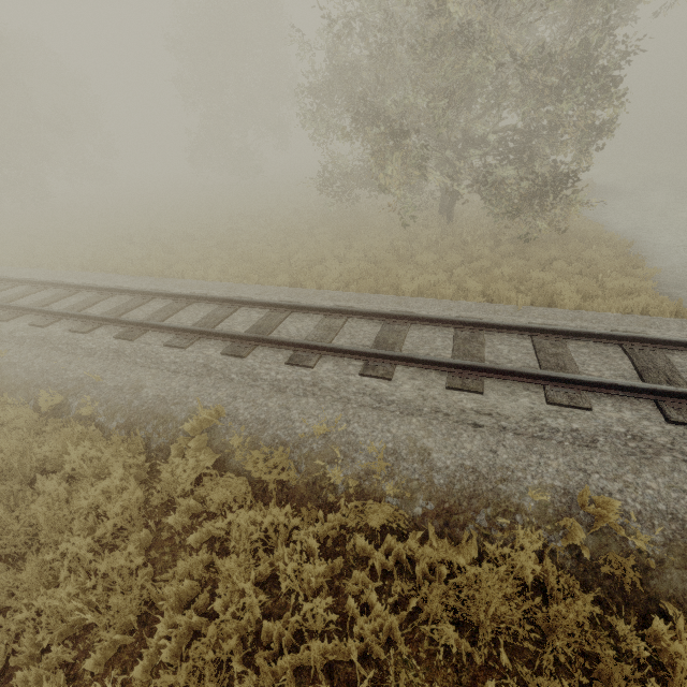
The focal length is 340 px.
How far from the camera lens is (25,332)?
26.6 feet

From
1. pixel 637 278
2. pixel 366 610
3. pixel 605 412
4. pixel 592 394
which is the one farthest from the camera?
pixel 637 278

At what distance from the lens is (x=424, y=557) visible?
3684 mm

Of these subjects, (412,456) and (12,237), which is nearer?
(412,456)

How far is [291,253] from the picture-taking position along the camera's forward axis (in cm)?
1314

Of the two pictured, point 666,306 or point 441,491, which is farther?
point 666,306

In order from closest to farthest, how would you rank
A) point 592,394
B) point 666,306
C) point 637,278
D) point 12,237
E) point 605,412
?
1. point 605,412
2. point 592,394
3. point 666,306
4. point 637,278
5. point 12,237

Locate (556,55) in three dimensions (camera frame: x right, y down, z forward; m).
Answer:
(5.84, -7.91, 9.42)

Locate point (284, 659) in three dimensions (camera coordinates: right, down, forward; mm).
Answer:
(-499, 2698, 2932)

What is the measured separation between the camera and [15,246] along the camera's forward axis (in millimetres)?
17328

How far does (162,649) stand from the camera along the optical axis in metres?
3.12

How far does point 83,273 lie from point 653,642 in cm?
1624

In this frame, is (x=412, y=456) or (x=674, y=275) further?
(x=674, y=275)

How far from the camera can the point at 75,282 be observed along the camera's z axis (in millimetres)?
10953

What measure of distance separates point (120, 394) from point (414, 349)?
5.32 m

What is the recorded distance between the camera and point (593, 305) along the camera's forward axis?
8.28 meters

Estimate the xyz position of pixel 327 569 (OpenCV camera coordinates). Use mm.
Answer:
(-168, 2437, 3705)

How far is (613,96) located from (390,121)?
245 inches

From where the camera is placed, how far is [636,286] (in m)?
8.92

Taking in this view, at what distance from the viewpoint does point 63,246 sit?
16.7 m

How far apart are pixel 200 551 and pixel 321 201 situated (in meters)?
22.7
